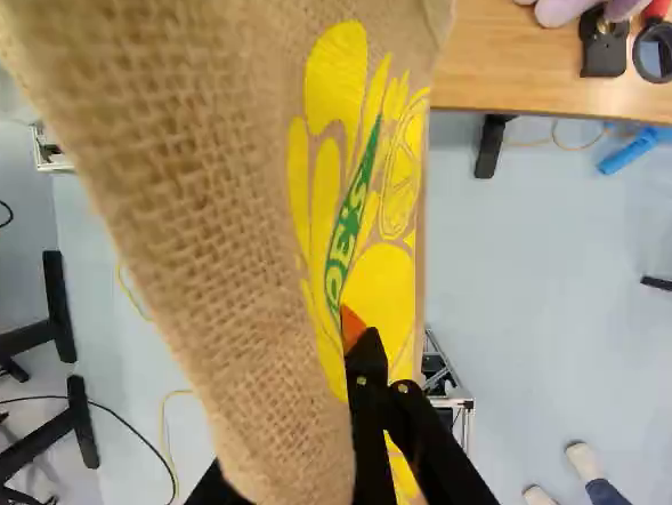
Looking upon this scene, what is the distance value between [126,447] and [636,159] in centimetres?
269.6

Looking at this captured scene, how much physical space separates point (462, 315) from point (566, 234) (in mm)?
516

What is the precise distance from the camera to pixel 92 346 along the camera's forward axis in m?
1.308

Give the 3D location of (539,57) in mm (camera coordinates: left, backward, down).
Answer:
(-304, -414, -291)

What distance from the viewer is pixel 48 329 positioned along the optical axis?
4.017 ft

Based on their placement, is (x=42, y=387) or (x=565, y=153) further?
(x=42, y=387)

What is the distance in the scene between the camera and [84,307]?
4.212ft

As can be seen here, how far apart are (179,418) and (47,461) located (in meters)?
0.959

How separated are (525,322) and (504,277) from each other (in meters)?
0.225

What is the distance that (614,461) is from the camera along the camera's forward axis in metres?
1.143

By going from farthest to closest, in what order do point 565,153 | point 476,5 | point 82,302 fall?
point 82,302 → point 565,153 → point 476,5

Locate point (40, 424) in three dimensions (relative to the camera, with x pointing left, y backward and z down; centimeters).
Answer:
(163.8, -139.9, 94.8)

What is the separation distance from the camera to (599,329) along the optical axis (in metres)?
1.100

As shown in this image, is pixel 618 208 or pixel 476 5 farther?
pixel 618 208

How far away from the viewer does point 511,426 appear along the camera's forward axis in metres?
1.176

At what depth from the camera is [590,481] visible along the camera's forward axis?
42.17 inches

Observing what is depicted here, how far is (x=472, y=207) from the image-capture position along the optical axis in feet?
3.583

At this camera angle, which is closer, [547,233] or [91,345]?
[547,233]

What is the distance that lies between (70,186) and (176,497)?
1670 millimetres

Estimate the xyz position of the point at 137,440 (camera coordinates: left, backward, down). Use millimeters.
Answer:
(1049, -1361, 991)

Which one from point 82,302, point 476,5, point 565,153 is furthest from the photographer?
point 82,302

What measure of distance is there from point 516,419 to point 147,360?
1762mm

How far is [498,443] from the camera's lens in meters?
1.190
